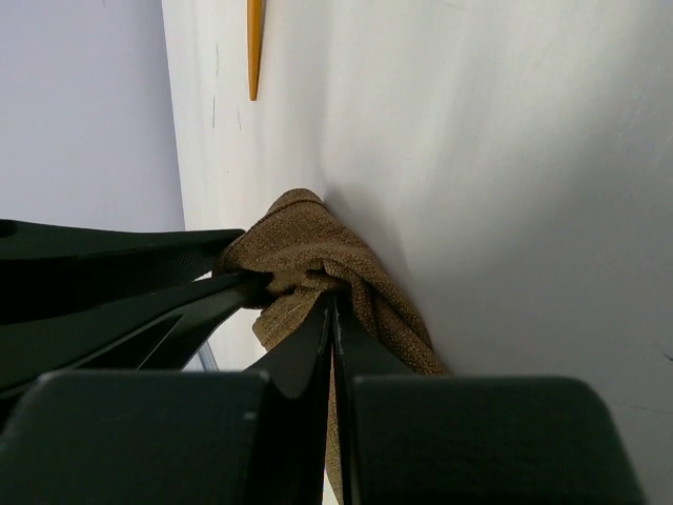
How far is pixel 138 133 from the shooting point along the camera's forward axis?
0.500m

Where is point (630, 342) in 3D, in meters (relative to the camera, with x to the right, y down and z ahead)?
(0.050, 0.015, 0.070)

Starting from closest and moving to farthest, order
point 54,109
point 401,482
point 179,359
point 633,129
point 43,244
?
point 401,482 < point 633,129 < point 43,244 < point 179,359 < point 54,109

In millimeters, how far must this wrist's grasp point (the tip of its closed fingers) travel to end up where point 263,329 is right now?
36

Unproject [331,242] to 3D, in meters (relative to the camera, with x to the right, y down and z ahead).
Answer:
(-0.002, -0.003, 0.142)

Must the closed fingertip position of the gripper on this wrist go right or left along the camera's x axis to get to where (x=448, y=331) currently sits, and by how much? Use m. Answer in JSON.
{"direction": "right", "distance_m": 0.033}

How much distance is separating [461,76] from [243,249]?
9.6cm

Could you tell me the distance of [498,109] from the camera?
8.5 centimetres

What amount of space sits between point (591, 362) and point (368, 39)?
0.102 metres

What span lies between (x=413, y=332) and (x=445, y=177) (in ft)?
0.153

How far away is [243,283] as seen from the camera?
147 mm

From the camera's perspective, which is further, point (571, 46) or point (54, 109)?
point (54, 109)

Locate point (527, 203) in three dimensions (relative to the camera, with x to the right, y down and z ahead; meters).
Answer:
(0.038, -0.010, 0.083)

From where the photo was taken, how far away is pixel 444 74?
0.097m

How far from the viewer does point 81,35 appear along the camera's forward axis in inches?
16.91

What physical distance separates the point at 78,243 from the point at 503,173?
125 mm

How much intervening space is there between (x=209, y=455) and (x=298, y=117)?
161mm

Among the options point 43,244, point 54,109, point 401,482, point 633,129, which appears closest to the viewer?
point 401,482

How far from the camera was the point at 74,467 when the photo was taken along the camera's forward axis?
0.029 metres

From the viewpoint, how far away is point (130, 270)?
0.466 feet

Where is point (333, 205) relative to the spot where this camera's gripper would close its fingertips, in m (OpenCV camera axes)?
(0.001, -0.036, 0.010)

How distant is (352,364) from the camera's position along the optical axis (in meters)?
0.083

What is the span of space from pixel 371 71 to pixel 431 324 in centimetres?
7.7

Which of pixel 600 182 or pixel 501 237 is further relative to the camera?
pixel 501 237

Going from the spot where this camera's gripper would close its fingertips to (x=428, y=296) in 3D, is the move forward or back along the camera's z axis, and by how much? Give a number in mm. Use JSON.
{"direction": "back", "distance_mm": 33}

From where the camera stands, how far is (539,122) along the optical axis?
77mm

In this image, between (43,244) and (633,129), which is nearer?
(633,129)
